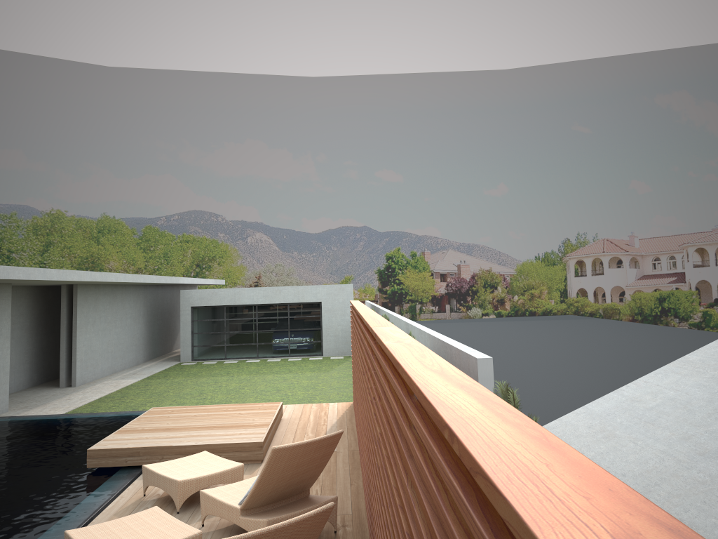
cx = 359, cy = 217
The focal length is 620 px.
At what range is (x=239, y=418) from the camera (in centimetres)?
848

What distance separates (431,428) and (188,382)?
1829 cm

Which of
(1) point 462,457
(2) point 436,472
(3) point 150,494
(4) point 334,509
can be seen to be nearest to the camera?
(1) point 462,457

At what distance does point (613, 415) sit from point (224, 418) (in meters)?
6.21

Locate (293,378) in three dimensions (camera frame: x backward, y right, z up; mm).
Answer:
(-18323, -1939, -4762)

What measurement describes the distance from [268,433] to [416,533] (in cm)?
645

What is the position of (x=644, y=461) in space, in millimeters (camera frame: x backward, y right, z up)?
(-8180, 3763, -3218)

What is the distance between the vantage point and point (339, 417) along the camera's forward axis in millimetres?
9452

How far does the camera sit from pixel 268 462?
15.1 ft

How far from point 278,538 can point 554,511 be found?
2.88 m

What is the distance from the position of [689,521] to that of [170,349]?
24.9 m

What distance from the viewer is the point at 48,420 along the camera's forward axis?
10071 millimetres

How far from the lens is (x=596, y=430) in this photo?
9830 mm

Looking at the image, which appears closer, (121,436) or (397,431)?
(397,431)

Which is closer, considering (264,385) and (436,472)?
(436,472)

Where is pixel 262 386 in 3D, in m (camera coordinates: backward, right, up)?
(-17.00, -2.64, -4.63)

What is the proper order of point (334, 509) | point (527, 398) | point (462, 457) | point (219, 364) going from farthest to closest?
point (219, 364)
point (527, 398)
point (334, 509)
point (462, 457)

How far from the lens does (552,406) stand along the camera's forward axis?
15525mm

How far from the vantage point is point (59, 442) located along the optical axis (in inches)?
336

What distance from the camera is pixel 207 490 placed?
5.30 m

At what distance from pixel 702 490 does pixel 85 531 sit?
6.37 metres

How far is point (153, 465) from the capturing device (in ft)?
20.2

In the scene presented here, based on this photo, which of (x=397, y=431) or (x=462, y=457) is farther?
(x=397, y=431)
